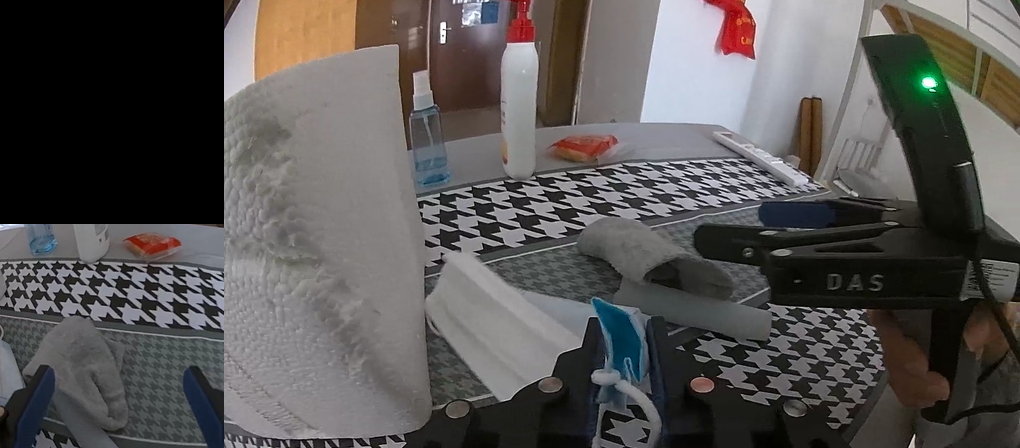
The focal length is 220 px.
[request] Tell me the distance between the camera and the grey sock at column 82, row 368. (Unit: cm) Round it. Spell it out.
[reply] Sixteen centimetres
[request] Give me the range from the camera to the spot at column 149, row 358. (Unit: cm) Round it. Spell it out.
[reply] Twenty centimetres
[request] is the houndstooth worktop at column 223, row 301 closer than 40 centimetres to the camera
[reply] Yes
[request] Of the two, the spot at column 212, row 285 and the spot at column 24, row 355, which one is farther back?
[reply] The spot at column 212, row 285
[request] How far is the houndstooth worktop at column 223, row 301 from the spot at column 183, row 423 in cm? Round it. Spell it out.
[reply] Sixteen centimetres
